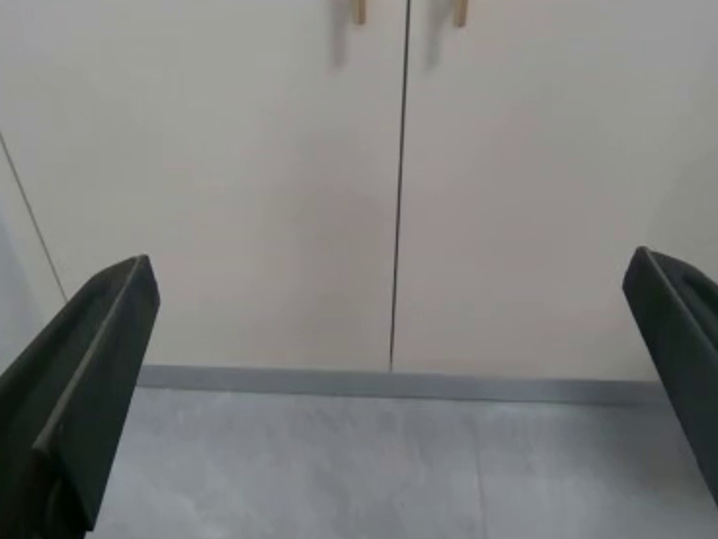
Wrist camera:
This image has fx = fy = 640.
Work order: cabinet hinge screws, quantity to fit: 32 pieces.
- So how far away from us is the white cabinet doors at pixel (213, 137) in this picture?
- 65.5 cm
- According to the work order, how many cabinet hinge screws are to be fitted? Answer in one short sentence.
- The work order calls for 32 pieces.
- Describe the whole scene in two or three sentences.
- Two pale, off-white cabinet doors stand side by side, separated by a thin dark gap, with the lower ends of two tan handles visible at the top. Below them is a grey strip and a smooth grey surface. Two dark gripper fingers reach in from the left and right edges, with nothing held between them.
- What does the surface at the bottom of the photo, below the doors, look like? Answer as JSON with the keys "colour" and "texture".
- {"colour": "grey", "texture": "smooth"}
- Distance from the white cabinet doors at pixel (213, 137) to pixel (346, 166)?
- 13.9 cm
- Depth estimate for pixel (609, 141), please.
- 64.0 cm
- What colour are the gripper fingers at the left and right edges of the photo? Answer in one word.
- Black
